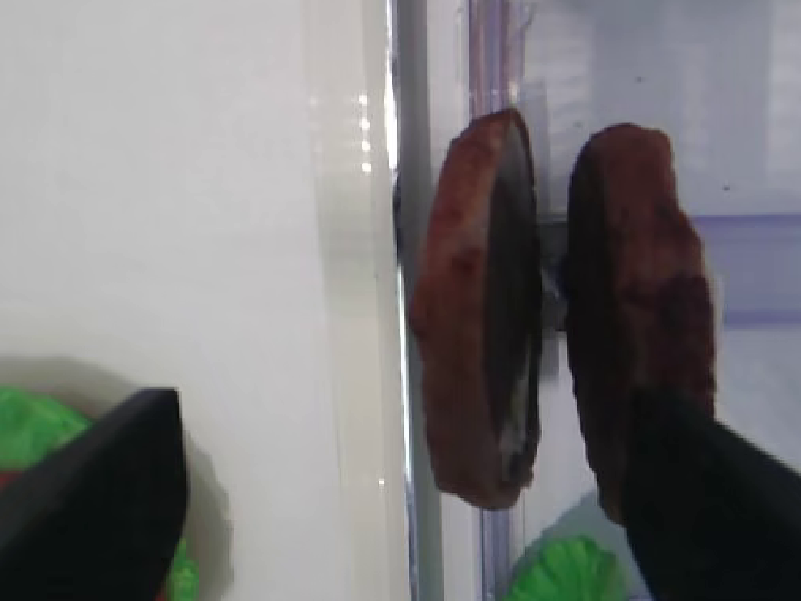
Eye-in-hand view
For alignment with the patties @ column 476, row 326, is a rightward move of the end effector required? Yes
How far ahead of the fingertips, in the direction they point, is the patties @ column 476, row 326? 2.1 cm
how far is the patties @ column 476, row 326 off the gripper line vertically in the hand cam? Up: 1.0 cm
